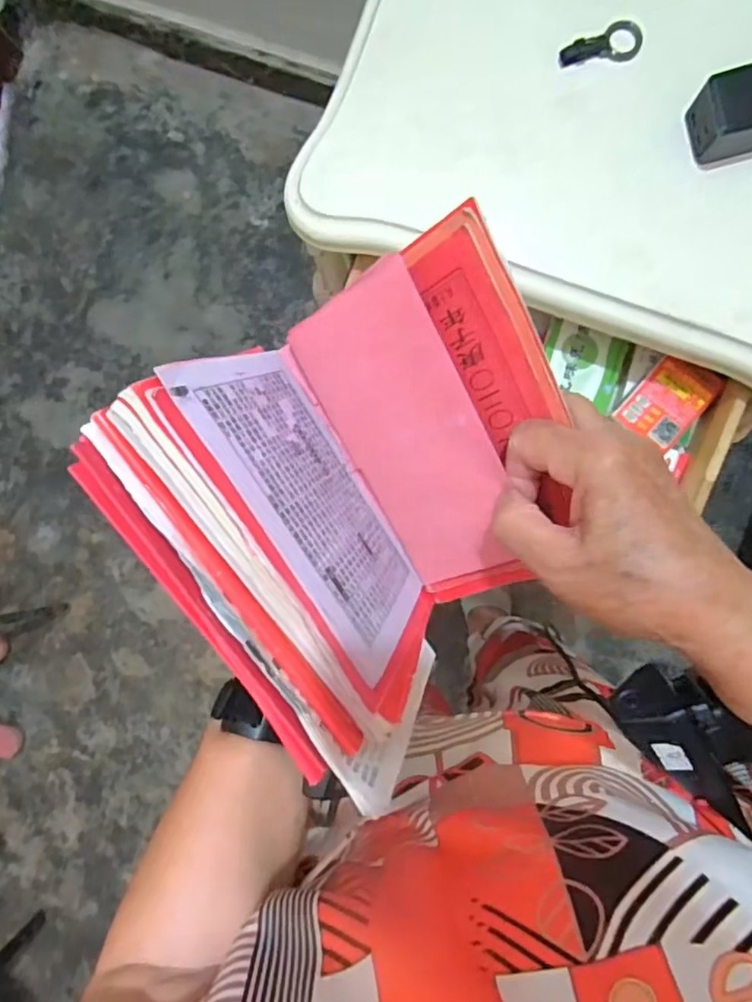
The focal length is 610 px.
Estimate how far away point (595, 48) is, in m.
0.558
